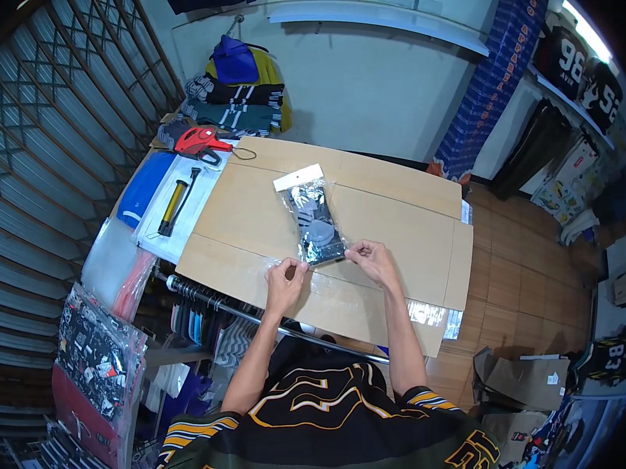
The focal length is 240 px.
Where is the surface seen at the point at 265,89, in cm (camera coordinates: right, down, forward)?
(-20.7, -66.7, 94.2)

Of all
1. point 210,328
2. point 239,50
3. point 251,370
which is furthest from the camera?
point 239,50

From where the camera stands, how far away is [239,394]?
38.0 centimetres

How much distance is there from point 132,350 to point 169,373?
0.895 feet

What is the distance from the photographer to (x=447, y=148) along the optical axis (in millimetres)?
1287

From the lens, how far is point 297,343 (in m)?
0.72

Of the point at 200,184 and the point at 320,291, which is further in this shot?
the point at 200,184

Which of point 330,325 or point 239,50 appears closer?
point 330,325

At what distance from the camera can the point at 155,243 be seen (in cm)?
63.2

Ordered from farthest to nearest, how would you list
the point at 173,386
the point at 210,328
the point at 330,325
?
the point at 210,328 > the point at 173,386 > the point at 330,325

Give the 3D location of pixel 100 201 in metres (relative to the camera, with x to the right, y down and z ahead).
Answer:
(-1.554, -0.262, 1.240)

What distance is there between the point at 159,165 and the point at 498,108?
6.305 feet

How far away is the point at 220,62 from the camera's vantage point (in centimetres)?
104.3

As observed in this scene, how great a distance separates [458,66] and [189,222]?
1.72m

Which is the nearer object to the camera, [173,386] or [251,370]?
[251,370]

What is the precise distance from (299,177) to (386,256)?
1.066ft

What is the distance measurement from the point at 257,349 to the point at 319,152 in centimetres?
56.7

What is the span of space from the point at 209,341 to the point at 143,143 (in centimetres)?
165.6

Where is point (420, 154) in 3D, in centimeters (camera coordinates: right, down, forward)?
(85.2, -63.0, 168.1)

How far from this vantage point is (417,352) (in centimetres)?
40.7

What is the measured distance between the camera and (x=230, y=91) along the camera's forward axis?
3.079ft

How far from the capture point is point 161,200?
681mm

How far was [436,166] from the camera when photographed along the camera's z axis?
56.10 inches
